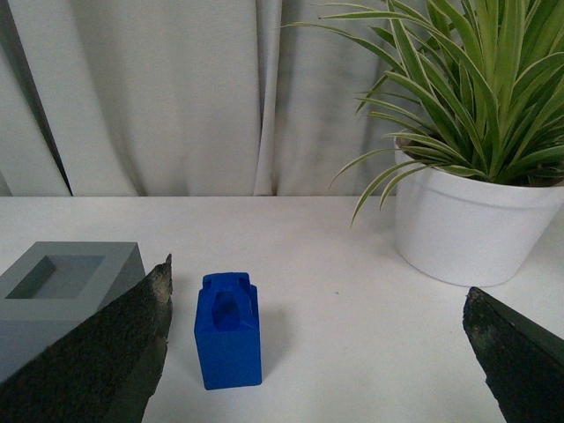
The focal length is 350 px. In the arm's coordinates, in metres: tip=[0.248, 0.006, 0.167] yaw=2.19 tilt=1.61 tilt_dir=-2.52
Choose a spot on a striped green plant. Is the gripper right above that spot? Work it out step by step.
Striped green plant: at (485, 115)
Going straight down, the gripper lands: below the picture
Gap right in the picture: about 0.191 m
Gap up in the picture: about 0.274 m
Picture right, in the arm's axes = (cos(yaw), sin(yaw)) = (cos(2.19), sin(2.19)) = (-0.580, 0.814)
Picture up, in the arm's axes = (-sin(yaw), cos(yaw)) = (-0.814, -0.580)
Move = gap right * picture right + gap up * picture up = 0.191 * (-0.580, 0.814) + 0.274 * (-0.814, -0.580) = (-0.334, -0.003) m
Target = tip + move = (0.248, 0.006) + (-0.334, -0.003) = (-0.086, 0.003) m
Distance to move = sqrt((-0.334)^2 + (-0.003)^2) = 0.334 m
Lined up (within 0.02 m)? 0.334 >= 0.02, so no
